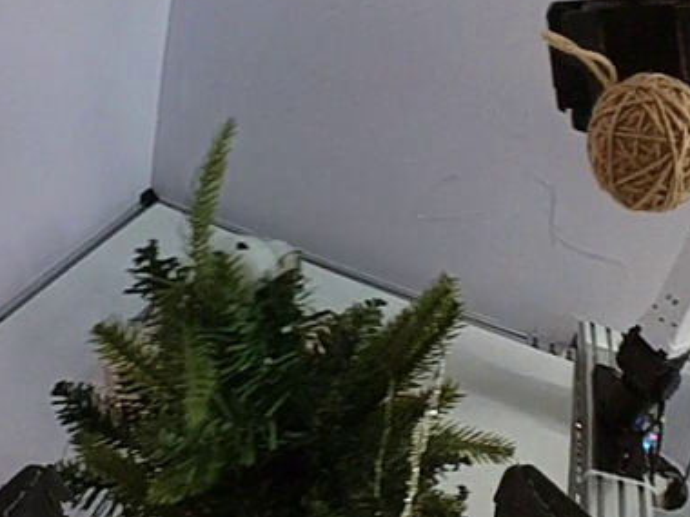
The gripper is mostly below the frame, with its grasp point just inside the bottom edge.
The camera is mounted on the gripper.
- Report the distance the gold ball @ <650, 127> lies ahead of the fingertips along the gripper's heading. In mm, please.
= 142
- to reach the gold ball @ <650, 127> do the jaws go right? Return a boolean.
= true
- To get the gold ball @ <650, 127> straight ahead of the gripper, up or down in its camera view?
= up
